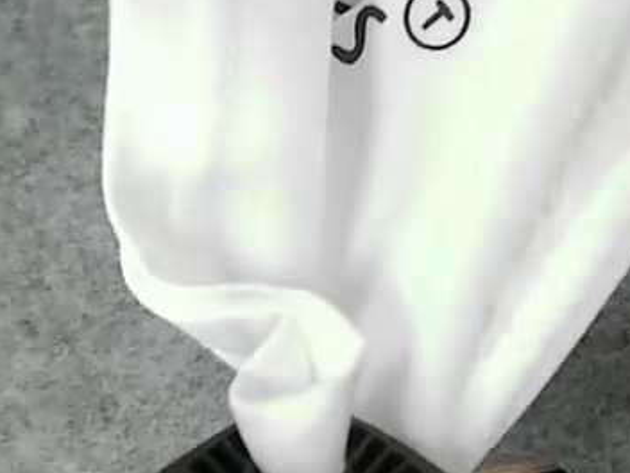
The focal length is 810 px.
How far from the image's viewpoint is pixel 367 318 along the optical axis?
0.521 feet

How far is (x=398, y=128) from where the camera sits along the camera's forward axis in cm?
15.5

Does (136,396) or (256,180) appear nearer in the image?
(256,180)

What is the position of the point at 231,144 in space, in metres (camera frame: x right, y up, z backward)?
(-0.015, 0.017, -0.151)

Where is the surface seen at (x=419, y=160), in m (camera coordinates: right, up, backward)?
(0.020, 0.015, -0.156)

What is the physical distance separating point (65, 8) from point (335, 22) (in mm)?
56

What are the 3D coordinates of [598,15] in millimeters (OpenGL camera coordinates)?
(50, 39, -144)

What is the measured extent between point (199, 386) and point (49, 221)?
0.06 metres

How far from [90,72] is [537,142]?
9.1 centimetres

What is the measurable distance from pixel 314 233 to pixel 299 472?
0.05 meters

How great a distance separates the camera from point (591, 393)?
210 millimetres

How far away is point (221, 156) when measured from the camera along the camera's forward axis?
0.15 m

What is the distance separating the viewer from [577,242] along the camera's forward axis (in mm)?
158

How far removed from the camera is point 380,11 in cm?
14.9

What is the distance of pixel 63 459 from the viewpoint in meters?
0.21

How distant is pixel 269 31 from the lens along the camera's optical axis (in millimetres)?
147

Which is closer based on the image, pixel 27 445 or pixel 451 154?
pixel 451 154

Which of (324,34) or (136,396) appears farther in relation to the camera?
(136,396)

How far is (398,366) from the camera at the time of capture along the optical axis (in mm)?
159

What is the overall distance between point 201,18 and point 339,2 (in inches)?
0.98
